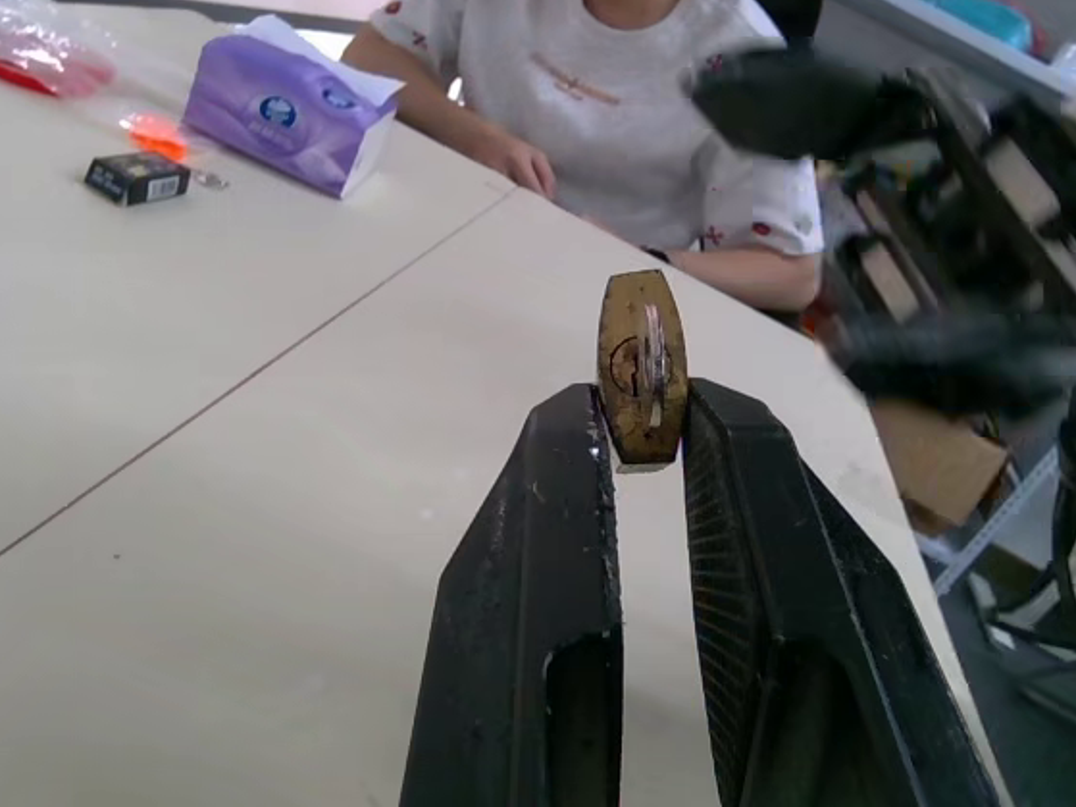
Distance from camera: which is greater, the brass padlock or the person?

person

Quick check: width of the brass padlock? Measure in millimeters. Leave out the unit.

11

